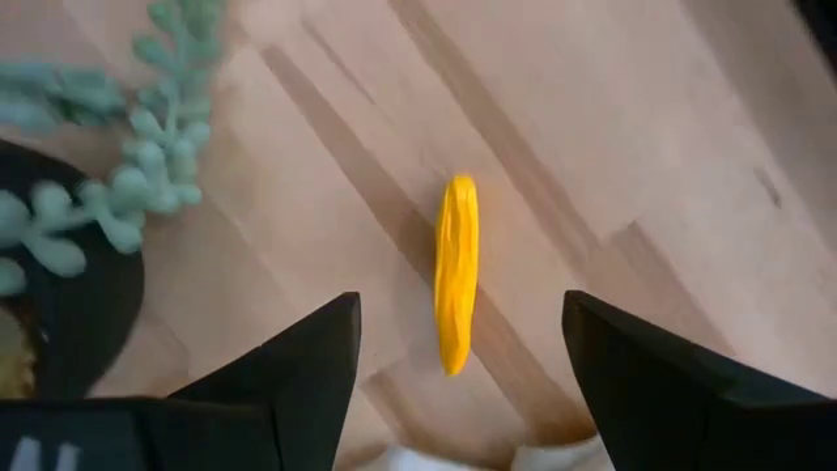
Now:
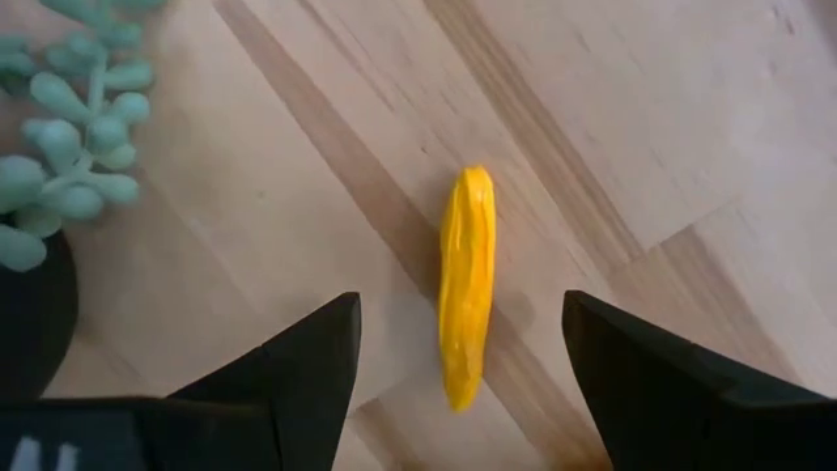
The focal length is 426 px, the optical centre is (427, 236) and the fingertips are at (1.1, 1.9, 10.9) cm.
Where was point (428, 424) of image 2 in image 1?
[427, 391]
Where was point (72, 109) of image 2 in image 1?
[158, 134]
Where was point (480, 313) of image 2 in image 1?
[468, 293]
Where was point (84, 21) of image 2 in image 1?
[168, 70]
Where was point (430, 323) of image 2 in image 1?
[428, 303]
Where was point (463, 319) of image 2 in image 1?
[454, 299]
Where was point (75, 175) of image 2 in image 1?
[162, 185]
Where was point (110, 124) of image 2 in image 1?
[184, 145]
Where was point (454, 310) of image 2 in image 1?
[446, 292]
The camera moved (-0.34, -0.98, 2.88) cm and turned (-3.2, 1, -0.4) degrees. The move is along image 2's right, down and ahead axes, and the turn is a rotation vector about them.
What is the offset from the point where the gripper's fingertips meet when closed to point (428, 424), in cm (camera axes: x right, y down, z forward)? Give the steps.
Same point in image 1: (427, 391)
Lens distortion: small
Corrected for the turn = (427, 391) rotated by (3.2, -1, 0.4) degrees = (419, 365)
Shift in y = 365 - 424 = -59 px
Pixels from centre = 365 - 236 = 129 px
Depth = (focal length * move down - pixels from centre * move ahead) / shift = (426 * (-0.98) - 129 * 2.88) / (-59) = (-417.48 - 371.52) / (-59) = -789 / (-59) = 13.4 cm
Right of the camera = (x - centre x) * depth / focal length = (428 - 427) * 13.4 / 426 = 0.0 cm
Down from the camera = (y - centre y) * depth / focal length = (424 - 236) * 13.4 / 426 = 5.9 cm
From the fingertips = (right, down, depth) - fingertips = (0.0, 5.9, 13.4) - (1.1, 1.9, 10.9) = (-1.1, 4.0, 2.5) cm
Is that point where the fingertips would close? no
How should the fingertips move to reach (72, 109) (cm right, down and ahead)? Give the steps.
Same point in image 1: (158, 134)
Lens distortion: small
Corrected for the turn = (158, 134) rotated by (3.2, -1, 0.4) degrees = (144, 105)
Shift in x = 144 - 72 = 72 px
Pixels from centre = 144 - 427 = -283 px
Depth = (focal length * move right - pixels from centre * move ahead) / shift = (426 * (-0.34) - (-283) * 2.88) / 72 = (-144.84 - (-815.04)) / 72 = 670.2 / 72 = 9.3 cm
Right of the camera = (x - centre x) * depth / focal length = (72 - 427) * 9.3 / 426 = -7.8 cm
Down from the camera = (y - centre y) * depth / focal length = (109 - 236) * 9.3 / 426 = -2.8 cm
From the fingertips = (right, down, depth) - fingertips = (-7.8, -2.8, 9.3) - (1.1, 1.9, 10.9) = (-8.9, -4.7, -1.6) cm
Is that point where the fingertips would close? no
